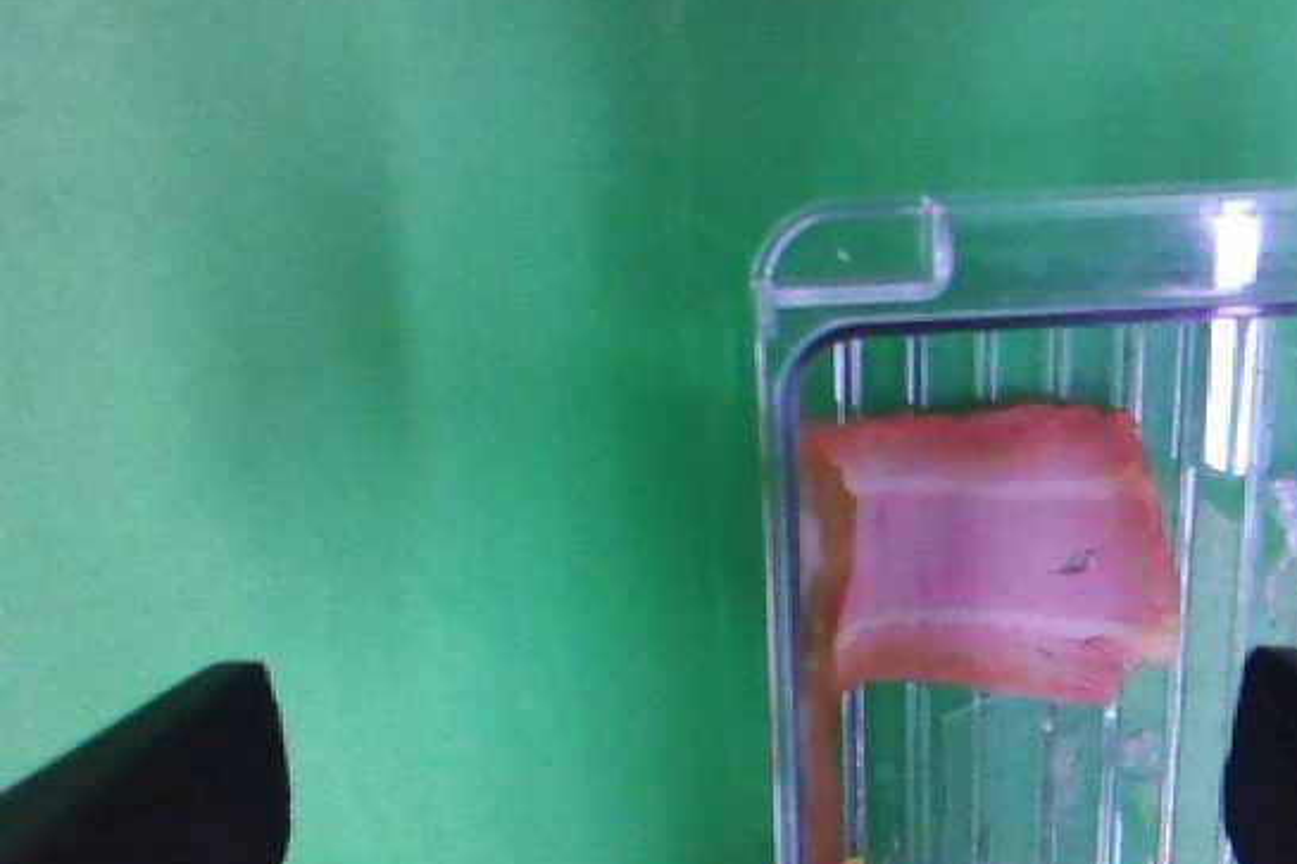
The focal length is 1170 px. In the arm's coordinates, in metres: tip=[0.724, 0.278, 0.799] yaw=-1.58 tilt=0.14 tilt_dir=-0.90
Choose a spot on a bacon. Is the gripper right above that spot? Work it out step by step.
Bacon: pixel (986, 551)
Where the gripper would land: (703, 513)
Gap right in the picture: about 0.045 m
Gap up in the picture: about -0.006 m
Picture right, in the arm's axes = (cos(yaw), sin(yaw)) = (cos(-1.58), sin(-1.58)) = (-0.009, -1.000)
Picture up, in the arm's axes = (-sin(yaw), cos(yaw)) = (1.000, -0.009)
Move = gap right * picture right + gap up * picture up = 0.045 * (-0.009, -1.000) + (-0.006) * (1.000, -0.009) = (-0.006, -0.045) m
New position = tip + move = (0.724, 0.278) + (-0.006, -0.045) = (0.718, 0.233) m
Length of the move = sqrt((-0.006)^2 + (-0.045)^2) = 0.045 m
Lined up (within 0.02 m)? 0.045 >= 0.02, so no
